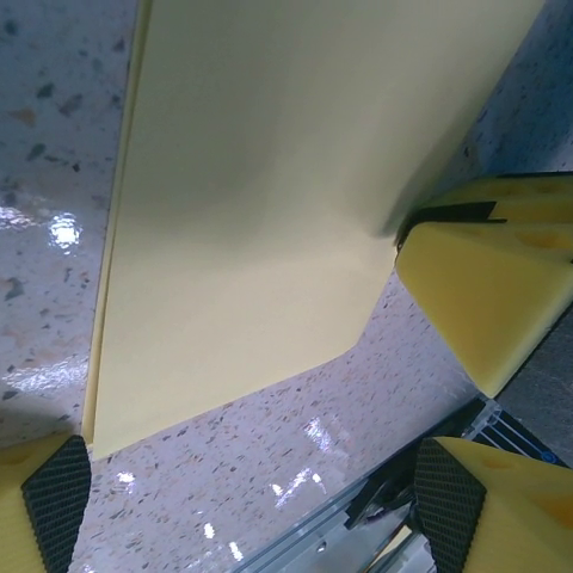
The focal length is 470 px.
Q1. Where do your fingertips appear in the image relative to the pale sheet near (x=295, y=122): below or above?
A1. Below.

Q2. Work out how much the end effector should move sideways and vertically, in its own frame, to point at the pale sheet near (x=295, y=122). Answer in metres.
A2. Right 0.007 metres, up 0.062 metres.

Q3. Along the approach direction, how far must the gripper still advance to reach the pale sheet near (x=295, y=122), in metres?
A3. 0.017 metres.

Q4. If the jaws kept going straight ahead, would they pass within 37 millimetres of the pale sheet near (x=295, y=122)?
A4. No.

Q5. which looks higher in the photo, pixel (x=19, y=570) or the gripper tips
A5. The gripper tips.

